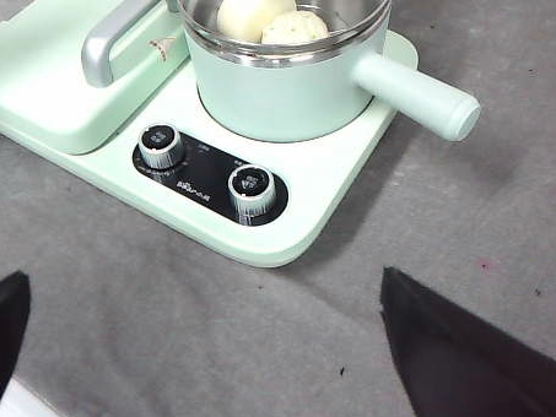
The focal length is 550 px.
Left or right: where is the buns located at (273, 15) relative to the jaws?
right

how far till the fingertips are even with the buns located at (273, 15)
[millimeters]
335 mm

